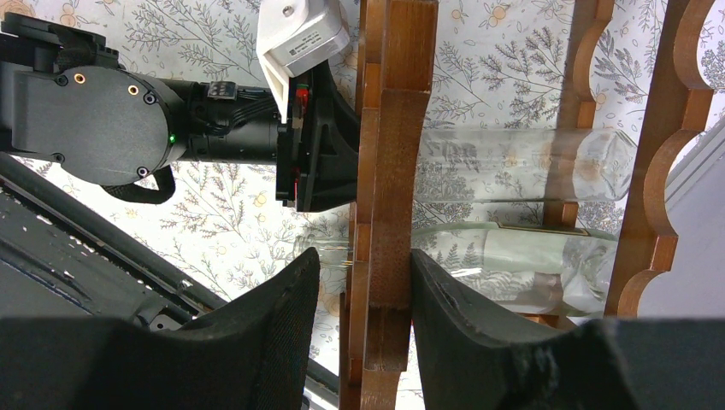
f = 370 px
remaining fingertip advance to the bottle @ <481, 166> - 0.202 metres
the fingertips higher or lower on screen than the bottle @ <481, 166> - lower
